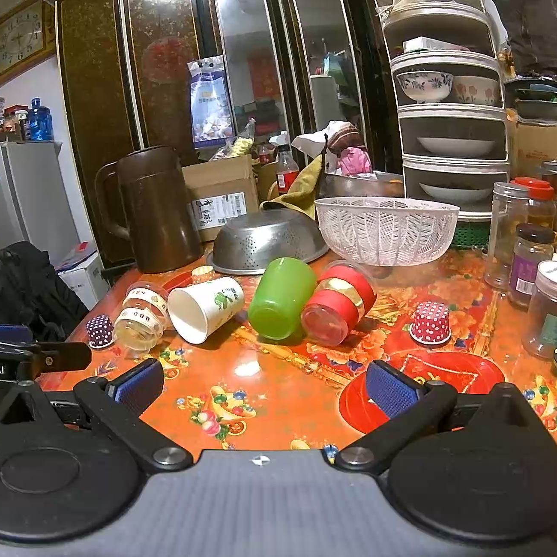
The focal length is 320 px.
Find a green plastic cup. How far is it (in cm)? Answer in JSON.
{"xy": [287, 285], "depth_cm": 35.5}
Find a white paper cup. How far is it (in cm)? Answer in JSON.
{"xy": [199, 308], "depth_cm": 35.3}
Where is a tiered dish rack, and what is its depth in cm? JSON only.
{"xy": [441, 117], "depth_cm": 42.8}
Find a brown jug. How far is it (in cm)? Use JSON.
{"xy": [161, 232], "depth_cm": 61.8}
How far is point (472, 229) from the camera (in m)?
0.489
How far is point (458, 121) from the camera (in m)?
0.427
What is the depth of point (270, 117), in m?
1.102
